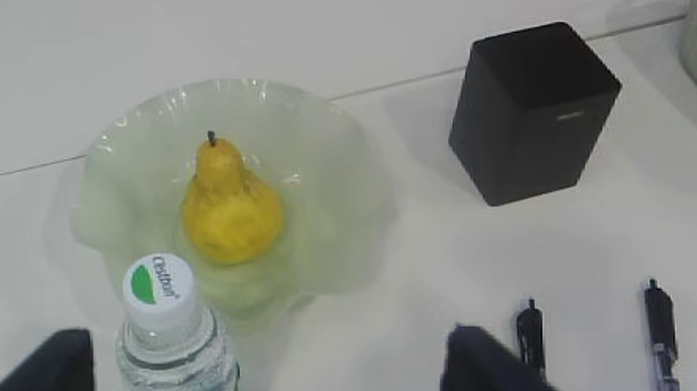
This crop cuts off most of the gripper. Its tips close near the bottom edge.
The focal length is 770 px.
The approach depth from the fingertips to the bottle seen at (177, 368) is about 20.4 centimeters.
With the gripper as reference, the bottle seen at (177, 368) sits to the left.
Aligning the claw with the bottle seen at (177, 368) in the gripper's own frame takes 3.9 centimeters left and 13.9 centimeters down.
